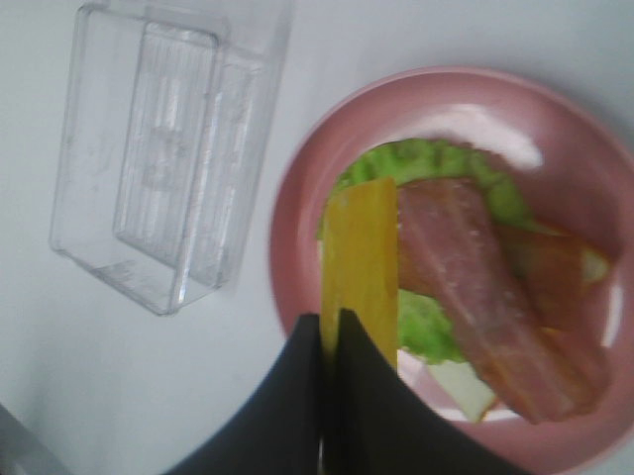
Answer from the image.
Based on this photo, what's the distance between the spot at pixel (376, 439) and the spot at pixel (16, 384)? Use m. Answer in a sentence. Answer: The estimated distance from the spot at pixel (16, 384) to the spot at pixel (376, 439) is 0.569m.
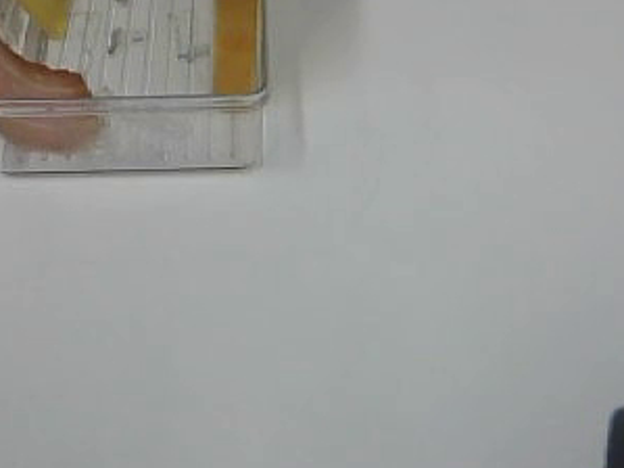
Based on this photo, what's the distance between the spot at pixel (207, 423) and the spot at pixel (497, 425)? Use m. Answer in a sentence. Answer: The estimated distance from the spot at pixel (497, 425) to the spot at pixel (207, 423) is 0.108m.
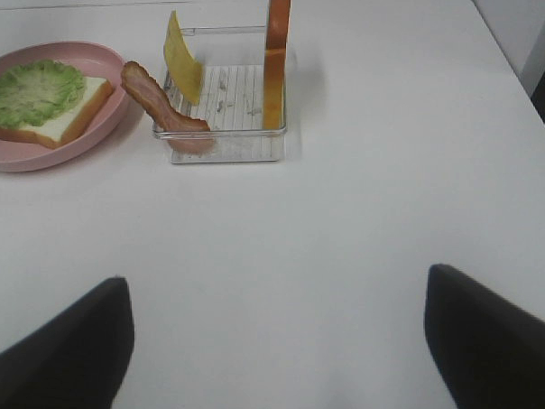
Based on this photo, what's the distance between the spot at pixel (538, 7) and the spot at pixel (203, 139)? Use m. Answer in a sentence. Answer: The estimated distance from the spot at pixel (203, 139) to the spot at pixel (538, 7) is 0.397m.
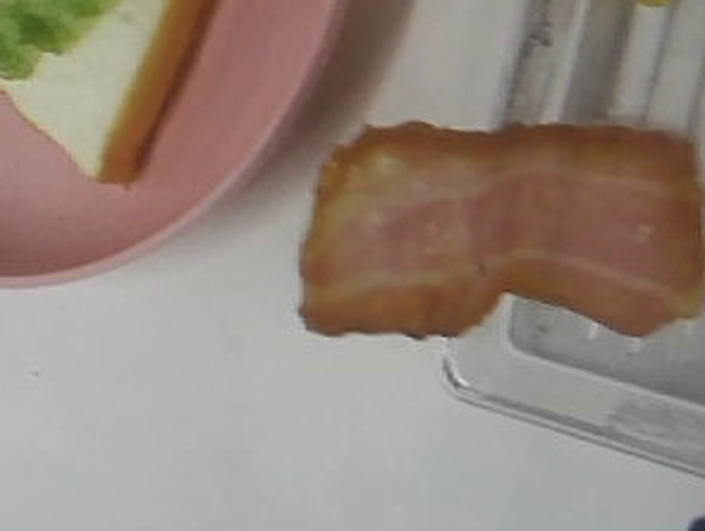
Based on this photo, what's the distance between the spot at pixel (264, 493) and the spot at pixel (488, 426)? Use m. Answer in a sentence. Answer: The estimated distance from the spot at pixel (488, 426) to the spot at pixel (264, 493) is 0.068m.
